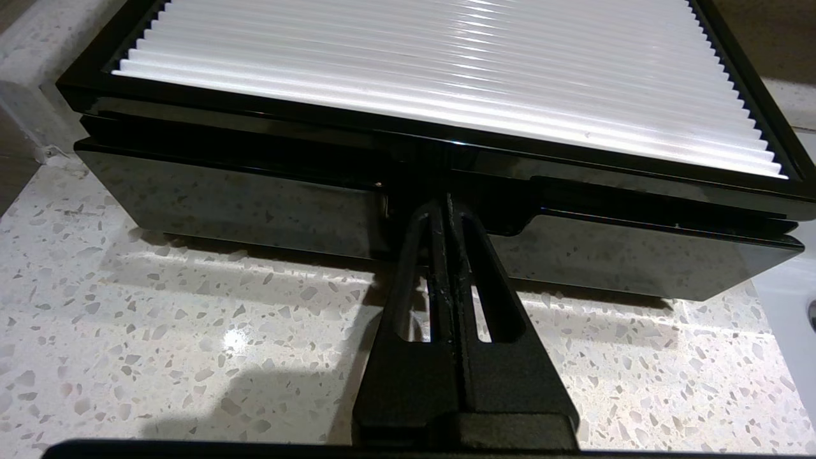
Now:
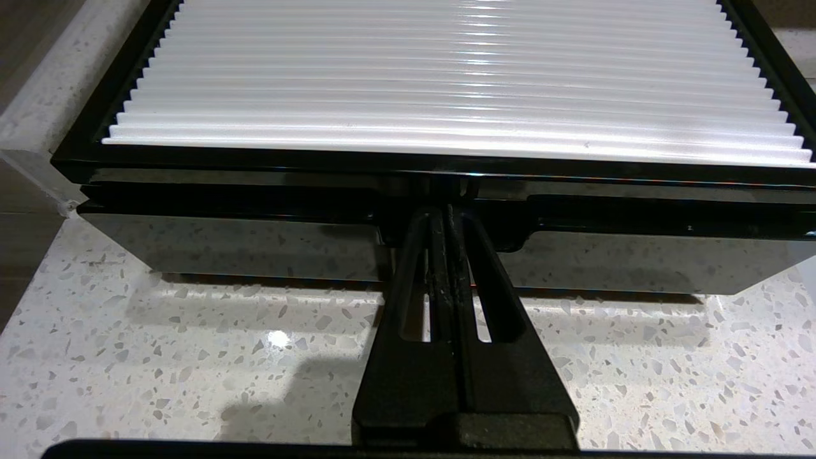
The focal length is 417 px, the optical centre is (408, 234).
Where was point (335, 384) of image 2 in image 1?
[316, 354]
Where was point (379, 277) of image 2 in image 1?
[372, 254]
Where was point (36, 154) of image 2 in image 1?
[25, 88]
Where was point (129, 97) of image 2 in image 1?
[142, 35]
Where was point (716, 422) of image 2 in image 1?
[677, 416]
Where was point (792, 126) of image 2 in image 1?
[764, 143]
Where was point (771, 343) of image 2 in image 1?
[728, 349]
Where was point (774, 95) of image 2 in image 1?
[750, 115]
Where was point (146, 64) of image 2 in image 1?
[162, 8]
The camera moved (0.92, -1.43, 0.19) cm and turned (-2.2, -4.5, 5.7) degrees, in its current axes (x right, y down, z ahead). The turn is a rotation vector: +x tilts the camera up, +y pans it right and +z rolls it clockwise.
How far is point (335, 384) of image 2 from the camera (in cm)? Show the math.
Match in image 1: (316, 354)
Lens distortion: small
Without the rotation = (316, 354) rotated by (2.2, 4.5, -5.7) degrees = (362, 342)
Disparity in y = 342 - 384 = -42 px
Pixels from centre = 342 - 234 = 108 px
Depth = (focal length * move down - pixels from centre * move ahead) / disparity = (417 * (-1.43) - 108 * 0.19) / (-42) = (-596.31 - 20.52) / (-42) = -616.83 / (-42) = 14.7 cm
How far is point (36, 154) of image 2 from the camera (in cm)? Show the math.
Match in image 1: (25, 88)
Lens distortion: small
Without the rotation = (25, 88) rotated by (2.2, 4.5, -5.7) degrees = (65, 116)
Disparity in y = 116 - 154 = -38 px
Pixels from centre = 116 - 234 = -118 px
Depth = (focal length * move down - pixels from centre * move ahead) / disparity = (417 * (-1.43) - (-118) * 0.19) / (-38) = (-596.31 - (-22.42)) / (-38) = -573.89 / (-38) = 15.1 cm
